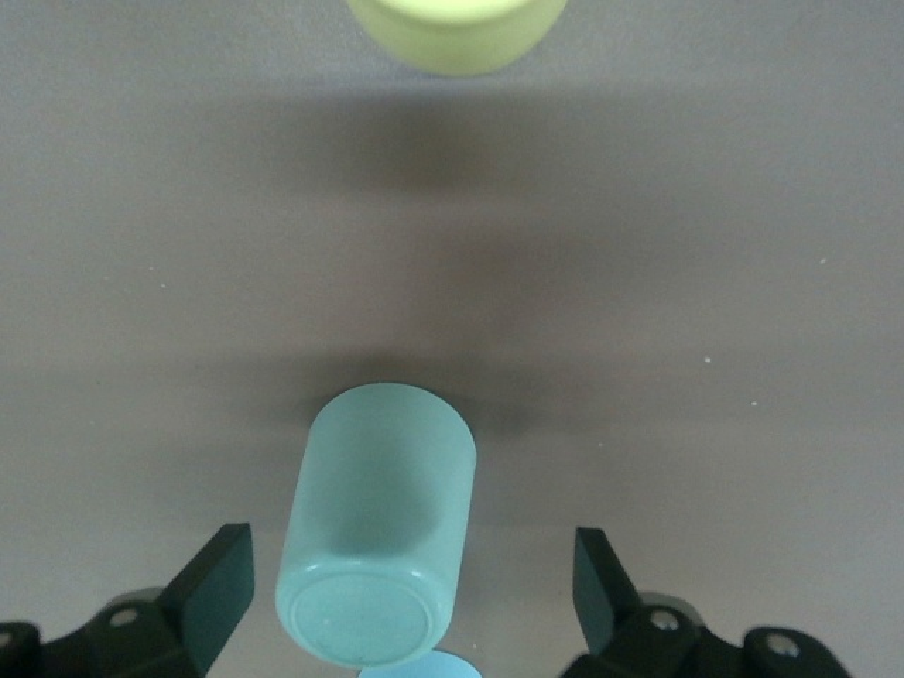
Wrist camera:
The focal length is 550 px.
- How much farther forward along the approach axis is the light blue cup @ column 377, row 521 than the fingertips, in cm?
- 1 centimetre
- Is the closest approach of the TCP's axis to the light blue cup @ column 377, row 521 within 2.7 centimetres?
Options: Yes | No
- Yes
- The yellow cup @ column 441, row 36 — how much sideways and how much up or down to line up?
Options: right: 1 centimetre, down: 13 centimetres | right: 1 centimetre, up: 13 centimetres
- right: 1 centimetre, up: 13 centimetres
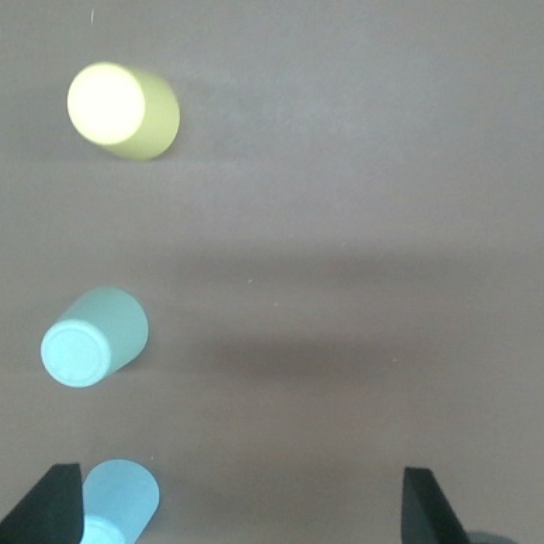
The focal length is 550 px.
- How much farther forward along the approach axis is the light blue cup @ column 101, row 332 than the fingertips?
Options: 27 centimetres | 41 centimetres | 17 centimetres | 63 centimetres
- 27 centimetres
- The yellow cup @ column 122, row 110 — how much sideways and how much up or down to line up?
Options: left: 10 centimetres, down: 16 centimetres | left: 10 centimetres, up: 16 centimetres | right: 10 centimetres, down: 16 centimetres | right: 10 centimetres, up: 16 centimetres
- left: 10 centimetres, up: 16 centimetres
